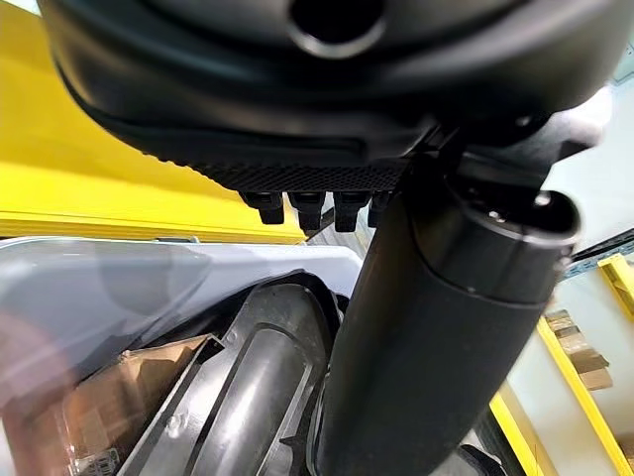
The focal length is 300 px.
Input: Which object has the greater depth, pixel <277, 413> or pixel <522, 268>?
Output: pixel <277, 413>
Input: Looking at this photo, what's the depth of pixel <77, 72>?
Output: ~1.9in
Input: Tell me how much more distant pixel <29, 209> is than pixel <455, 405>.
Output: ~11.9in
